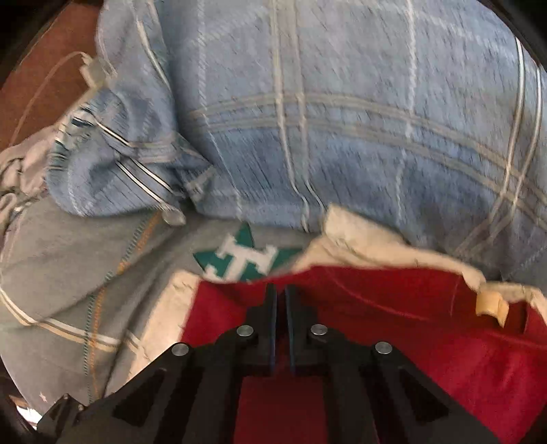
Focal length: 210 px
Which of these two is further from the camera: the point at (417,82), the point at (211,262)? The point at (211,262)
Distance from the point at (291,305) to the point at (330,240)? Approximately 7.4 cm
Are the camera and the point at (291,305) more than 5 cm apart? Yes
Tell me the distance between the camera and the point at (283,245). Approximately 18.9 cm
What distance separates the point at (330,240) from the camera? Approximately 15.6 cm
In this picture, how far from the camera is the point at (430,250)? Approximately 13.3 cm
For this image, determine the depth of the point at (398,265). Approximately 13.5 cm
